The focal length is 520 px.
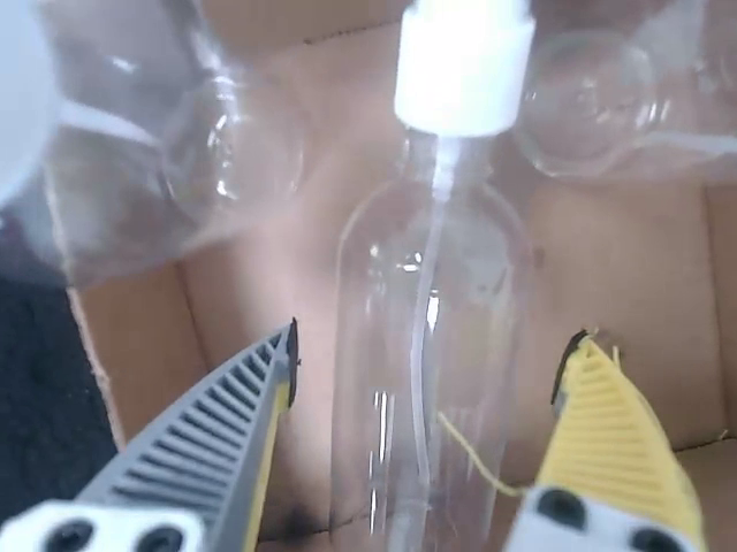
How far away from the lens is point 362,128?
0.152 metres

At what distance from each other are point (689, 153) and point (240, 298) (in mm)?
137

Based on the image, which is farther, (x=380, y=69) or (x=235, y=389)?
(x=380, y=69)

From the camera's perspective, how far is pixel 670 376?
0.521ft

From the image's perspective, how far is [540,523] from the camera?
0.072m

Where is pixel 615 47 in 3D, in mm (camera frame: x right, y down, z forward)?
(72, -62, 145)

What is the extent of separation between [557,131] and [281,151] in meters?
0.079

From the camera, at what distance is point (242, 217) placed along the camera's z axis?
0.512 feet

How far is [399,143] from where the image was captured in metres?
0.153

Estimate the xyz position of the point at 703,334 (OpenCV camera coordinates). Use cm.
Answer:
(10.3, 1.9, 15.6)

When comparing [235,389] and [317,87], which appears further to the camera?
[317,87]

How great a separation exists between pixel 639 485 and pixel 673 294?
9.2 centimetres

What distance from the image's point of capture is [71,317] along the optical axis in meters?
0.156

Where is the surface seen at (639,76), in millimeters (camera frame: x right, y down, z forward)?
(79, -54, 145)

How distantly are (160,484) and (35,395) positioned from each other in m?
0.099

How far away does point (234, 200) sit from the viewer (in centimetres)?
15.5

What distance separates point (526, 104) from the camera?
148mm

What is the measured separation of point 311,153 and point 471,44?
0.222 feet

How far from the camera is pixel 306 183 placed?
0.506 ft

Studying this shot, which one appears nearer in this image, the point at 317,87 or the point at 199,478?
the point at 199,478

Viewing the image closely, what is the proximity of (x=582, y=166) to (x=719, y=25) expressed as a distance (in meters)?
0.051
